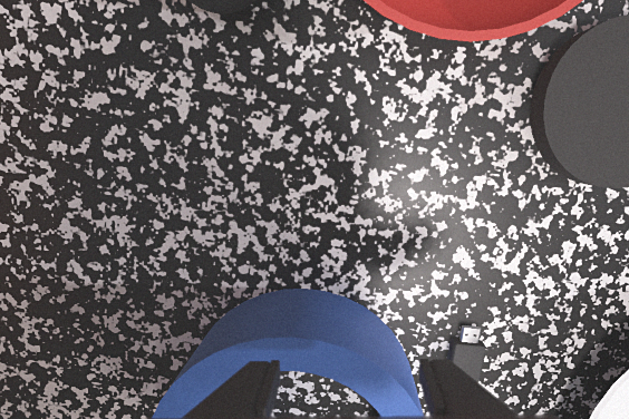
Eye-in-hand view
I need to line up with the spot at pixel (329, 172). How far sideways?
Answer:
left: 0.008 meters
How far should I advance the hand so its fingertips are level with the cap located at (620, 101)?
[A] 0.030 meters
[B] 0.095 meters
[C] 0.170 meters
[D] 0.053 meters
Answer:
D
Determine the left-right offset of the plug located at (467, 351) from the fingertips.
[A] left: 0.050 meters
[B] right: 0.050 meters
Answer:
B
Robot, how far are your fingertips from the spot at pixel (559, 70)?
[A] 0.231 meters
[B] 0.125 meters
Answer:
B
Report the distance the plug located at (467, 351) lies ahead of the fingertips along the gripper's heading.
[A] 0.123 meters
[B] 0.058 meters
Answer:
B
